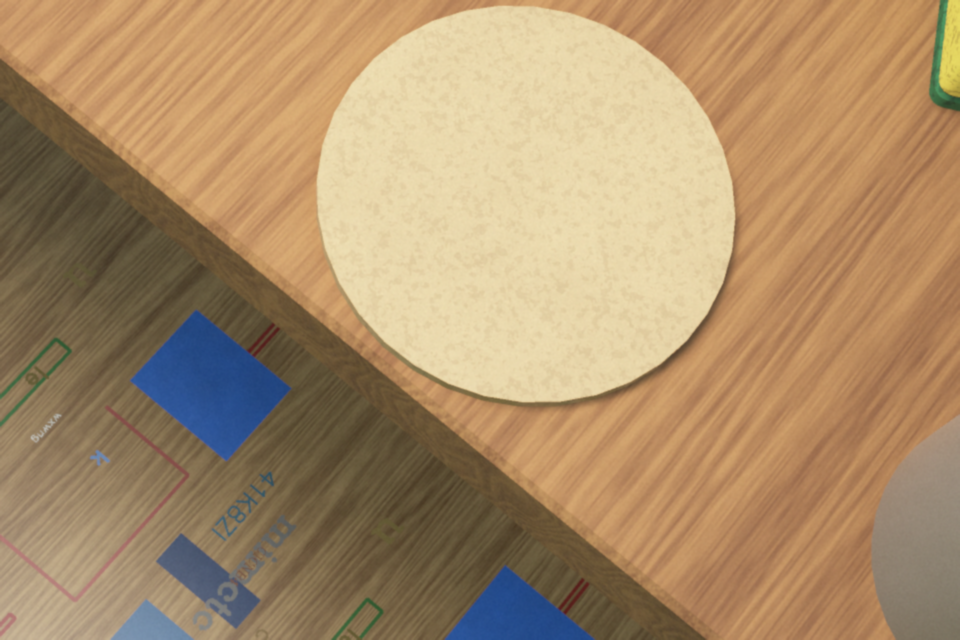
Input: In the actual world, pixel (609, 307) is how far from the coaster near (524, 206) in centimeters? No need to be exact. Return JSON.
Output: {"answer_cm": 3}
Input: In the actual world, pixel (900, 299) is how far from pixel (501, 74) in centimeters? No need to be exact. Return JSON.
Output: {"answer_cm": 11}
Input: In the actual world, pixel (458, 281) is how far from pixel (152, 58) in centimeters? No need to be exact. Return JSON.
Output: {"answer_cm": 9}
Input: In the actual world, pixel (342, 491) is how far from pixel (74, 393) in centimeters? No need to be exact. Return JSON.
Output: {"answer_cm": 16}
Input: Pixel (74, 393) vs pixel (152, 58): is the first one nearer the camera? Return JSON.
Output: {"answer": false}
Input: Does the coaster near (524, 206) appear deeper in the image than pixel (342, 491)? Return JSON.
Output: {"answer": false}
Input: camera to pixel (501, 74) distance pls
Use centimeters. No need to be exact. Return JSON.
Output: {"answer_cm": 47}
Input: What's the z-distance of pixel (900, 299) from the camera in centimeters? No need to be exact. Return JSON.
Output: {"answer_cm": 47}
